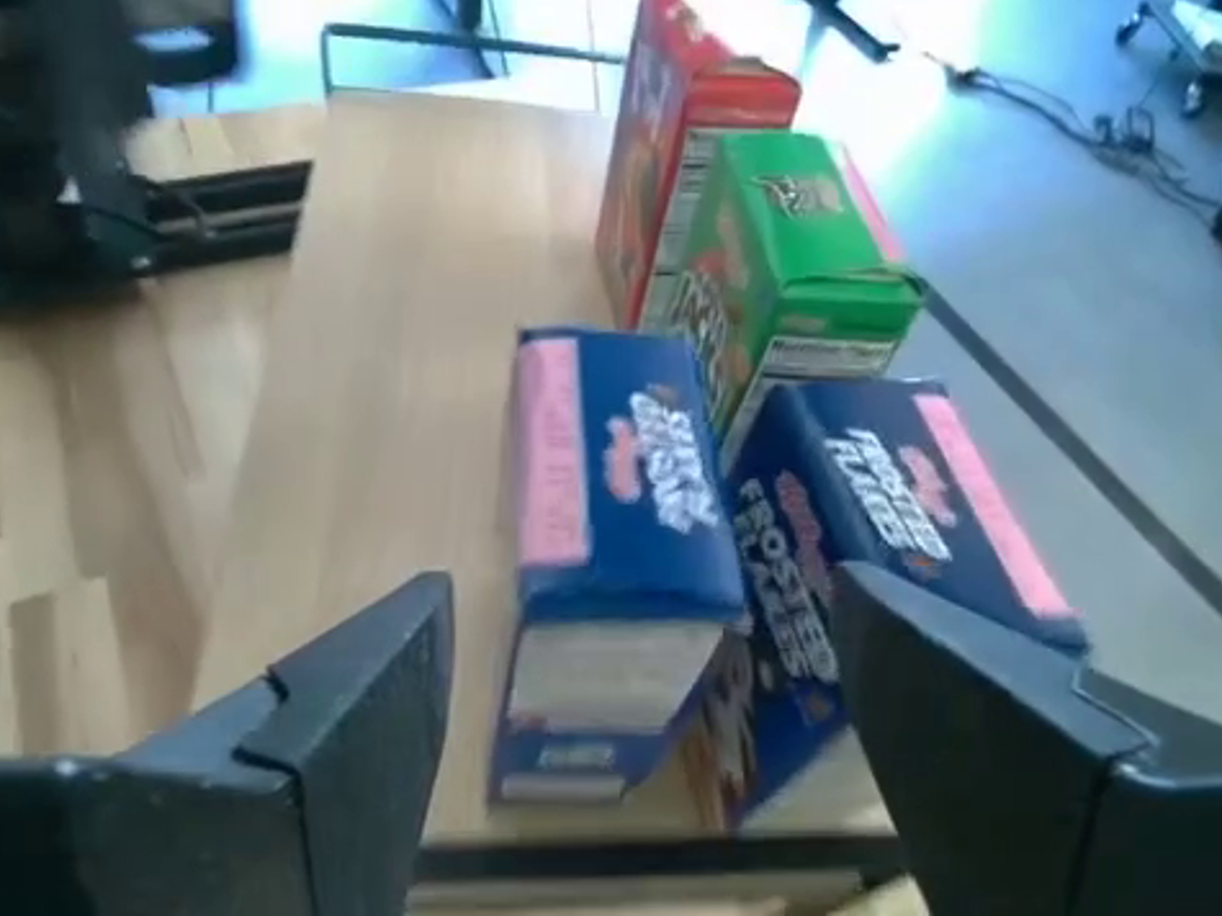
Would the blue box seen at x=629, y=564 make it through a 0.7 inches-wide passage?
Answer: No.
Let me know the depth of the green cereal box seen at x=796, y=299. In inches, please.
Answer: 8
